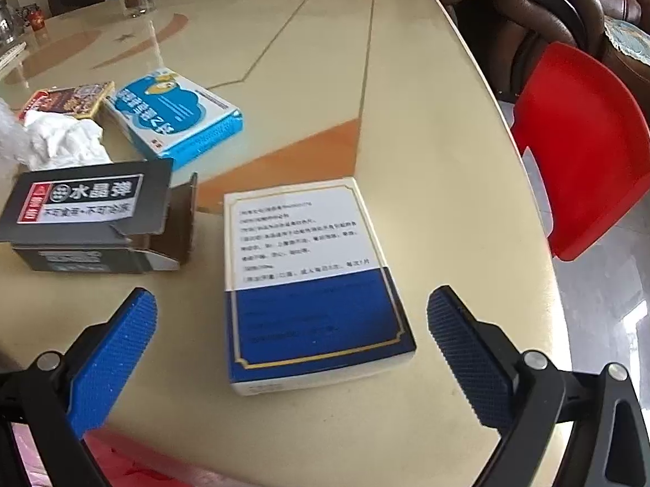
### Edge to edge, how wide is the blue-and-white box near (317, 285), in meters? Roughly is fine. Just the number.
0.06

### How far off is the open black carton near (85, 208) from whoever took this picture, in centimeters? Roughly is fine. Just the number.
14

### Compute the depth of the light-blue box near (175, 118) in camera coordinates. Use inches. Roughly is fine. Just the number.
8

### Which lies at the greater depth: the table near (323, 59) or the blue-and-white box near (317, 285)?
table

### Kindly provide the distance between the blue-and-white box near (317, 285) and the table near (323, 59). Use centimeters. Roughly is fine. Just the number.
24

